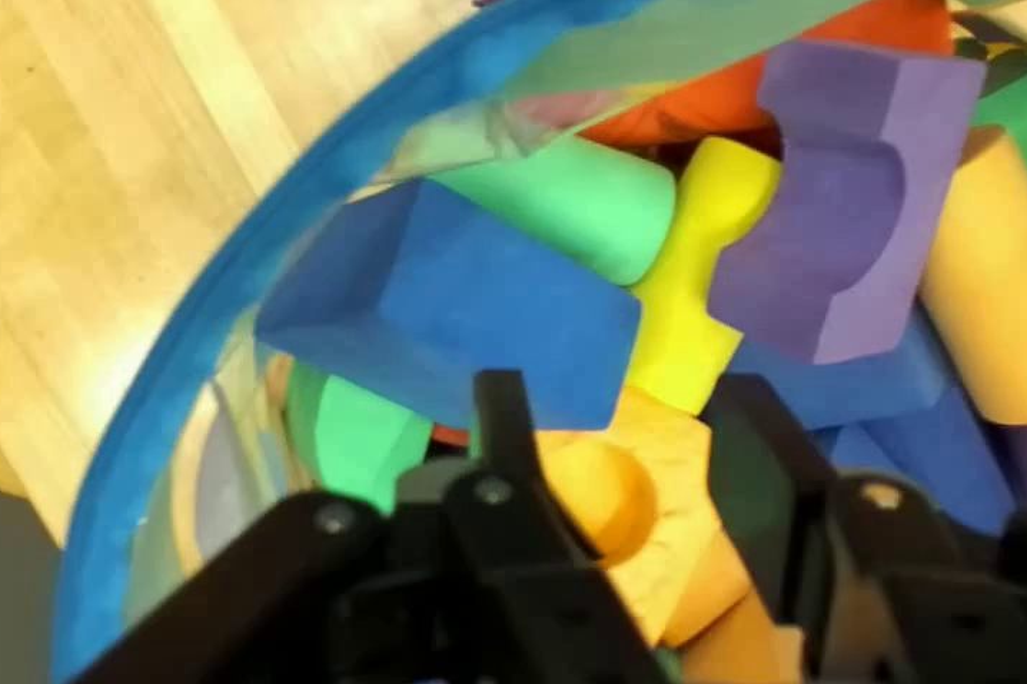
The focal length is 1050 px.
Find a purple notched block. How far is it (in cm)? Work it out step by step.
Position in the image: (830, 193)
Edge pixels: (804, 361), (879, 48)
Size in the image = sqrt((879 - 804)^2 + (361 - 48)^2) = 322 px
Actual size: about 7.7 cm
Depth = focal length * actual size / size in the image = 1050 * 7.7 / 322 = 25.1 cm
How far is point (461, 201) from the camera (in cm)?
25.1
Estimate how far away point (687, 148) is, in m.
0.306
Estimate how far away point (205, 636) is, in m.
0.098
